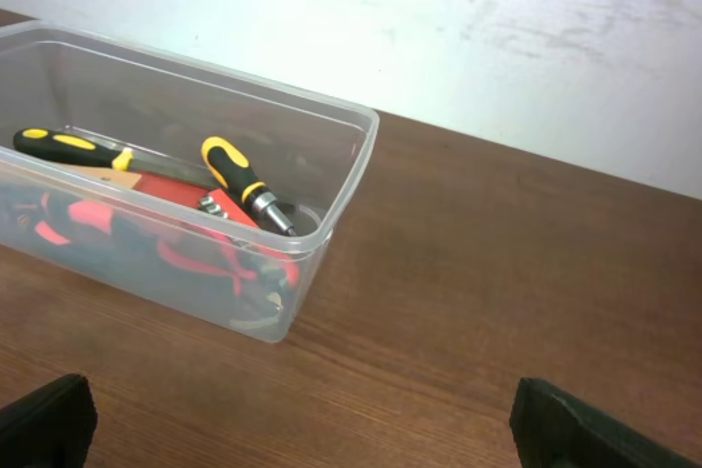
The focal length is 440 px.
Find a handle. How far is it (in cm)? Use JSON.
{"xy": [60, 147], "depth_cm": 37.1}
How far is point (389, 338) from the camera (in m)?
0.299
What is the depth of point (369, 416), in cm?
25.3
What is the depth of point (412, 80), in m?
0.567
